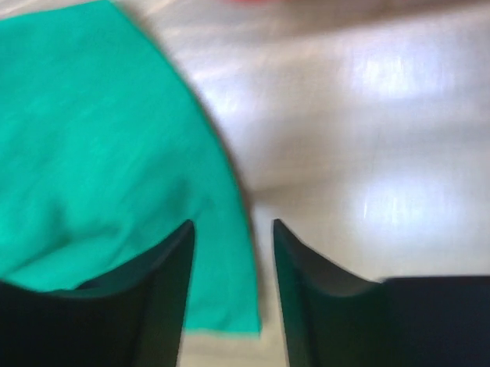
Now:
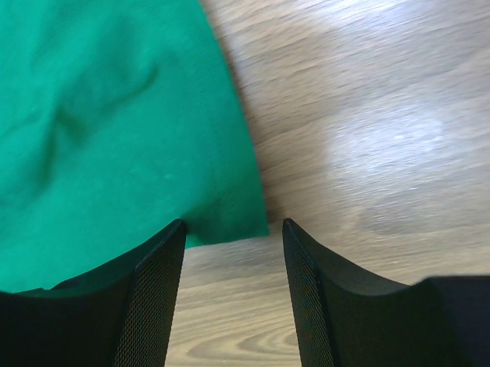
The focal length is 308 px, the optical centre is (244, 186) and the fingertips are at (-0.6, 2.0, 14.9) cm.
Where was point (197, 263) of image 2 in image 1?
[200, 345]
